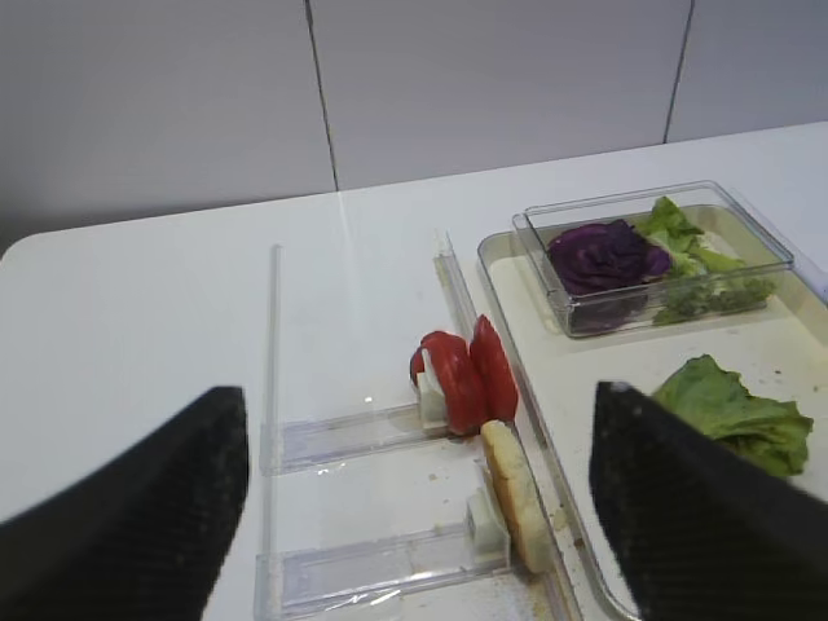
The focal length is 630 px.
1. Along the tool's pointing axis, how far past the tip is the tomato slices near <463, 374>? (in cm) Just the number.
28.0
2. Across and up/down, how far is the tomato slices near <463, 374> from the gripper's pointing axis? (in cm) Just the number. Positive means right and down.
[3.5, 15.0]
